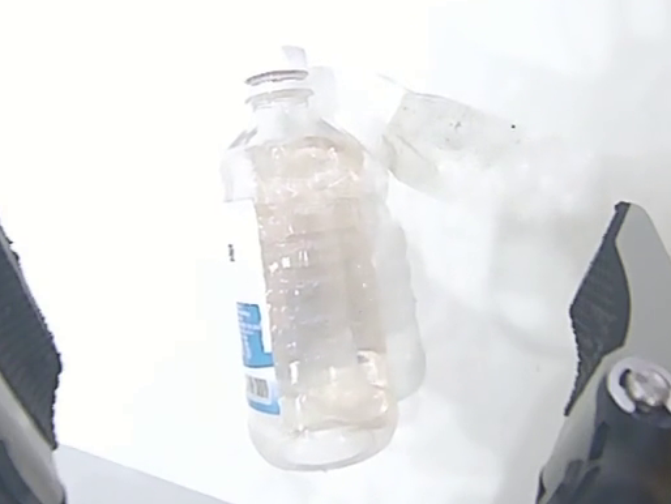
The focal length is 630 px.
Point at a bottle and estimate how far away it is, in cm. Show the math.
Position in the image: (300, 186)
Opposite edges: (293, 49), (322, 467)
Apparent span = √((322 - 293)² + (467 - 49)²) = 419 px
Real span ≈ 19.6 cm
Depth = focal length · real span / apparent span = 630 · 19.6 / 419 = 29.5 cm
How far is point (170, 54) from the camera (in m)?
0.337
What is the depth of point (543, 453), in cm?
29.0
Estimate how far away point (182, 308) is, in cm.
33.7
